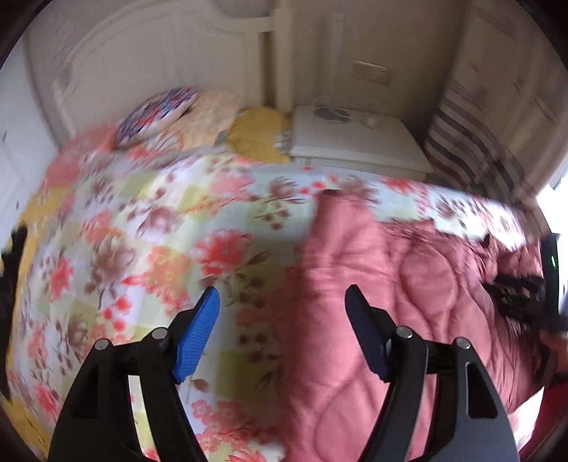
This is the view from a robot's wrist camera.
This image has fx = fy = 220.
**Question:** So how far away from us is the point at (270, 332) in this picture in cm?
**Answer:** About 22.2 cm

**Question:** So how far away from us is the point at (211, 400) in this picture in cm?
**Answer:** About 17.5 cm

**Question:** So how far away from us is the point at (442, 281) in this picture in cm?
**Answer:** About 19.0 cm

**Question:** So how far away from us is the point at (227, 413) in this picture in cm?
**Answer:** About 16.7 cm

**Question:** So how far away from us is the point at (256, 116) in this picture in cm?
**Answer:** About 78.0 cm

